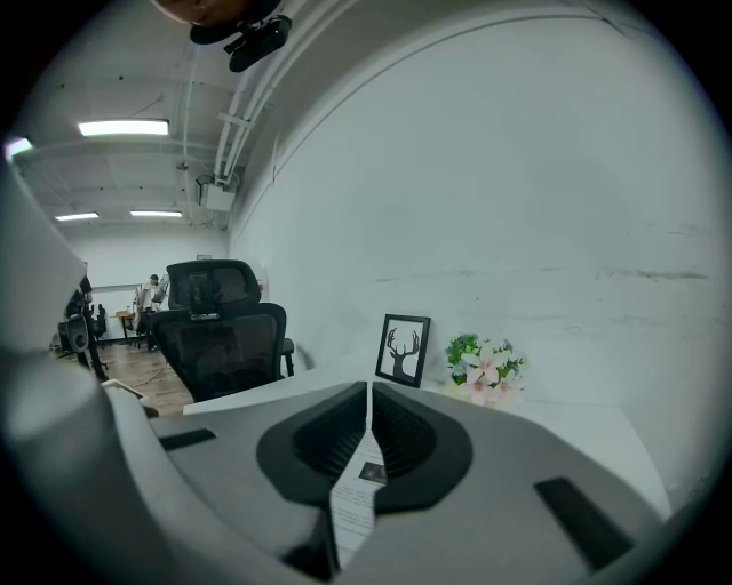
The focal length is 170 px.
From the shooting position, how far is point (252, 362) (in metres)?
0.596

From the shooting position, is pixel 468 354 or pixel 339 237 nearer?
pixel 468 354

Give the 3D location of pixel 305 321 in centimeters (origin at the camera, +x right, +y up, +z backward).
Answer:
(-36.6, -15.2, -97.4)

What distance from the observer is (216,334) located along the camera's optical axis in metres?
0.474

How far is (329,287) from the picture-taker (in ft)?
2.624

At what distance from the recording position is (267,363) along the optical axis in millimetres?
630

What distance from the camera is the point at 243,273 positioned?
1.678 feet

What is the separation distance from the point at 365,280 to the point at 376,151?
1.753 feet

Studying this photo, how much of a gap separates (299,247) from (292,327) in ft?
1.756

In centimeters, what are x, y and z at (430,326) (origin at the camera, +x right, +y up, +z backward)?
(17.9, -8.8, -47.8)

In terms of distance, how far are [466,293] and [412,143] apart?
1.760 feet

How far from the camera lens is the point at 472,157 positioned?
36.1 centimetres

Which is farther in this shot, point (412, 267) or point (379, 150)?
point (379, 150)

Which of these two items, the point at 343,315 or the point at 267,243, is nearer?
the point at 343,315

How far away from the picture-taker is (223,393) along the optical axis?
541mm

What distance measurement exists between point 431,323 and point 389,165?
1.893 feet

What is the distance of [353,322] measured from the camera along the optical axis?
2.269 ft

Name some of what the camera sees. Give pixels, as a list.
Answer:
- printed page (357, 504)
